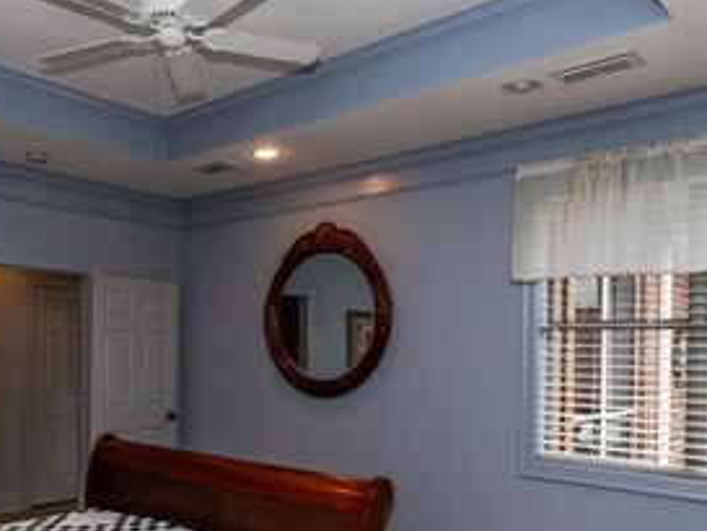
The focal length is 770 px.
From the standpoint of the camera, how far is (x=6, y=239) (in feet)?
15.3

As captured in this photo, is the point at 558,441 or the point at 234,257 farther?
the point at 234,257

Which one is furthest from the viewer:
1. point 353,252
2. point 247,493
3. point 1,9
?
point 353,252

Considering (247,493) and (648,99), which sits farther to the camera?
(648,99)

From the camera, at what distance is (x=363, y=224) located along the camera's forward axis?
15.8 feet

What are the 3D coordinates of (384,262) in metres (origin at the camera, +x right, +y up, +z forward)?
(0.16, 0.00, 4.69)

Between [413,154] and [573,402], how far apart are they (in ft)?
5.38

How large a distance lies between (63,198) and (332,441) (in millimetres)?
2381

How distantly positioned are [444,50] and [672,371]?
178 centimetres

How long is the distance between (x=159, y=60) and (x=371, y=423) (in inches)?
93.7

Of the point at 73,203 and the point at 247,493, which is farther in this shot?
the point at 73,203

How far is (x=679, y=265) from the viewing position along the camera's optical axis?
12.0 feet

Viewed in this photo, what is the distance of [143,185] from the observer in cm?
519

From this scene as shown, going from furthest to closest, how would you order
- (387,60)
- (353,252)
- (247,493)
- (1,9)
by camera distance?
1. (353,252)
2. (387,60)
3. (1,9)
4. (247,493)

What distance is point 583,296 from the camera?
400 centimetres

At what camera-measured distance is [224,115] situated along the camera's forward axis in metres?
4.37

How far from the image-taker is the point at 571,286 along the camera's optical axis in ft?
13.3

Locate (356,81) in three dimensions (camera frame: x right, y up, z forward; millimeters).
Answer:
(-11, 862, 3804)

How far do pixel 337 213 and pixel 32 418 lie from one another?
130 inches

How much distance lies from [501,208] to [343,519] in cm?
231

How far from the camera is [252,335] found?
5304 mm

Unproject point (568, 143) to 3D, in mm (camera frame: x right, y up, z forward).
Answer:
(1035, 583, 4069)

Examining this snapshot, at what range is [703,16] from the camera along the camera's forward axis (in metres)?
2.96
